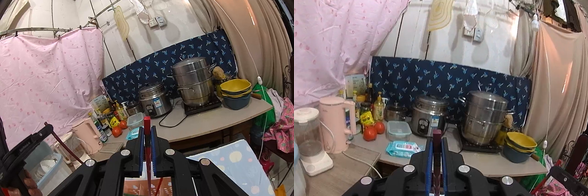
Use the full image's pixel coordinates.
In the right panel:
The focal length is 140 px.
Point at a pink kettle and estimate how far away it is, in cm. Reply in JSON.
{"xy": [336, 123], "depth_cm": 48.8}
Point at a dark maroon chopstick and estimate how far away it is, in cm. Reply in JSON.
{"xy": [436, 175], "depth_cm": 11.1}
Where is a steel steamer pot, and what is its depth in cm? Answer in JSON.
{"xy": [484, 116], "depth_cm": 80.4}
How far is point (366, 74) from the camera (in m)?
1.122
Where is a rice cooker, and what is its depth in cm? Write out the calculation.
Position in the image: (429, 116)
Edge pixels: (412, 115), (446, 118)
Size in pixels = sqrt((446 - 412)^2 + (118 - 115)^2) = 34 px
Real size ≈ 23.0 cm
Depth = focal length * real size / size in pixels = 140 * 23.0 / 34 = 94.7 cm
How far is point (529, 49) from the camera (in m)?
1.005
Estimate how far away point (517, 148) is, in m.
0.724
